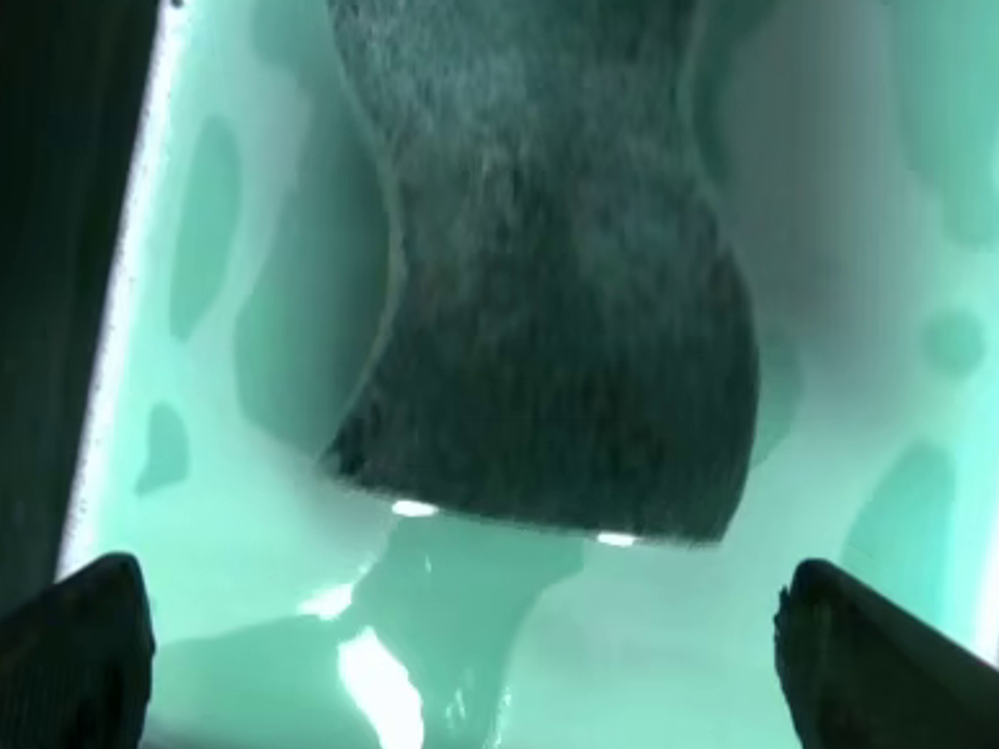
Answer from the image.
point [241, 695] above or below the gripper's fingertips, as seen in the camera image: below
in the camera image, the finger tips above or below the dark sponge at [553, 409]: below
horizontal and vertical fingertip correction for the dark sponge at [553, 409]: 0.014m to the right / 0.004m up
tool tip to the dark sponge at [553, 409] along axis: 0.034m
